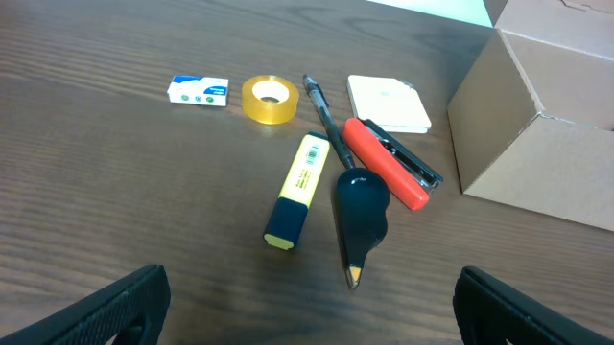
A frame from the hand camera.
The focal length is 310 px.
(1) Turning the photo upside down by flipping it top to bottom, on which side would the white eraser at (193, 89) appear, left or right? Answer in JSON.
Solution: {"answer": "left"}
(2) Would the white eraser be in the half of this photo touching the neighbouring image if the neighbour went on the left? Answer in JSON.
Solution: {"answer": "yes"}
